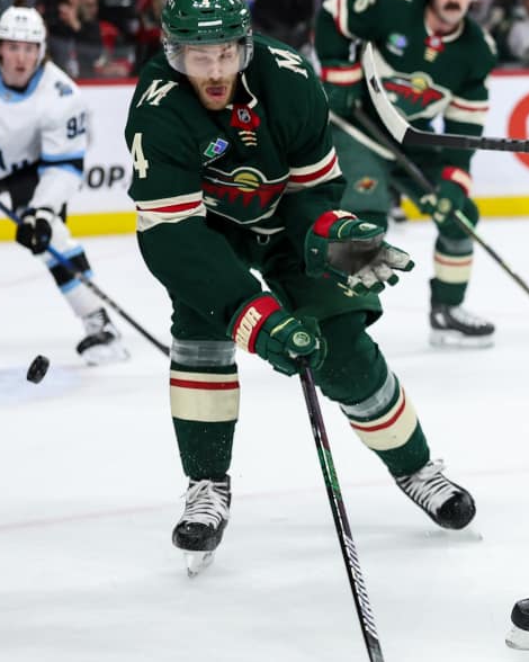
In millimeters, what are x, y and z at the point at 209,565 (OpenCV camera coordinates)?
(-97, 416, 5441)

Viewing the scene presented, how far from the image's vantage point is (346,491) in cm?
638

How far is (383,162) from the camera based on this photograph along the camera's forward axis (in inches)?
372

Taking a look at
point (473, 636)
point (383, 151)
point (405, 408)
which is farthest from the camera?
point (383, 151)

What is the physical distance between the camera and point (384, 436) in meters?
5.54

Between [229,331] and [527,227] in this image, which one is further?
[527,227]

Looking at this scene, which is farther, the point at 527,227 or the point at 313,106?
the point at 527,227

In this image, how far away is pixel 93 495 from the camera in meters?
6.46

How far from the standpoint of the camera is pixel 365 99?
9.62 m

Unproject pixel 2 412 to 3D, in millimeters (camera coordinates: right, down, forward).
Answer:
(-688, 214, 8057)

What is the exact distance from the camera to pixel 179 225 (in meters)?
4.92

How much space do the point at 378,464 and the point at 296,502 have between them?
57 centimetres

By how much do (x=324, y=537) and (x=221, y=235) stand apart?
3.03ft

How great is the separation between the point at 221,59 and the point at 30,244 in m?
3.84

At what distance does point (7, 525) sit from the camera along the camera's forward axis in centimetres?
608

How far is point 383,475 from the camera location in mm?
6604

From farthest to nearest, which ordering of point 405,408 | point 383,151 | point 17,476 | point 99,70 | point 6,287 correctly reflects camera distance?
point 99,70
point 6,287
point 383,151
point 17,476
point 405,408

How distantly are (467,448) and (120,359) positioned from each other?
2.39m

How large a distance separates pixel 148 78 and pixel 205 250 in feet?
1.22

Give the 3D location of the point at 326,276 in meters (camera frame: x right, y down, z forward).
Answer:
(0.11, -0.09, 5.28)

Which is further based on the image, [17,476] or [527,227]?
[527,227]

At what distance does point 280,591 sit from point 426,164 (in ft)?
14.9

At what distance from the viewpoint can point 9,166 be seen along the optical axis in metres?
9.28
